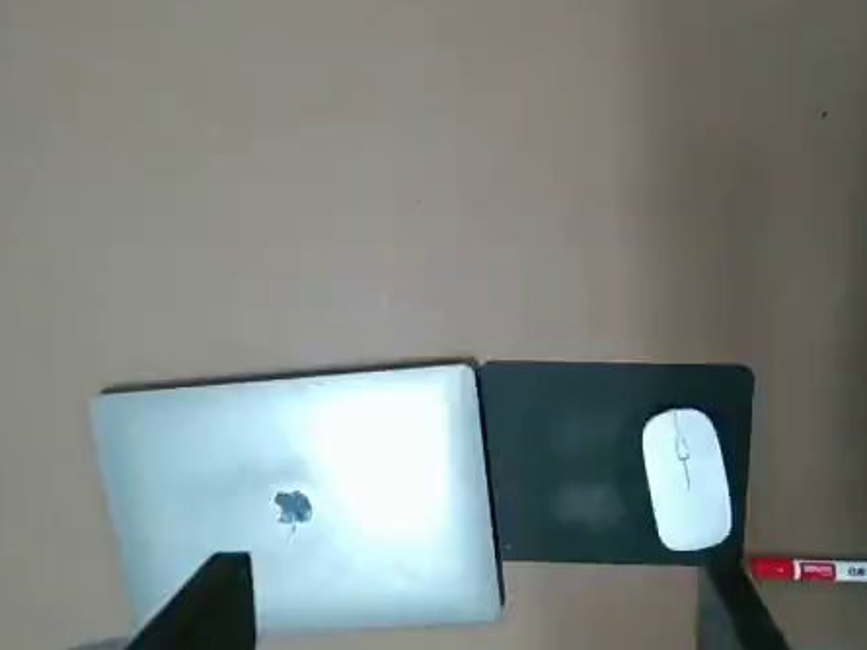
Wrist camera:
how long is the thing, the silver laptop at pixel (347,479)
(in centimeters) No need to be exact.
I'd say 30 centimetres.
From the camera, how far is the silver laptop at pixel (347,479)? (in centimeters) No need to be exact.
Its depth is about 59 centimetres.
